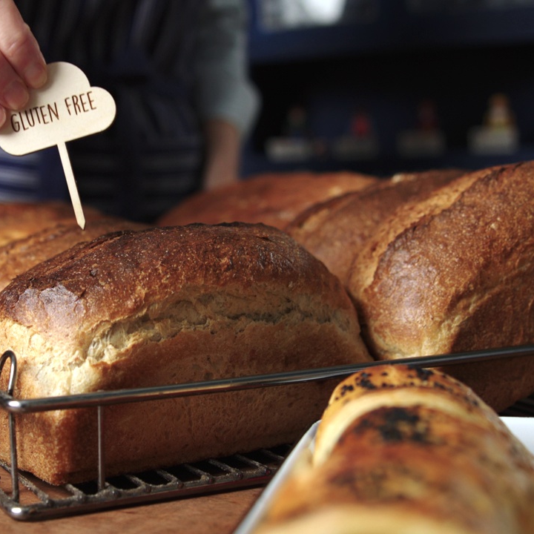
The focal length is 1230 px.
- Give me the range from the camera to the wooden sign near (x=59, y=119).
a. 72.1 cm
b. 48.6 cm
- a
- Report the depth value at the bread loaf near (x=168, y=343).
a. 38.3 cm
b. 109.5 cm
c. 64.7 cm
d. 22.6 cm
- c
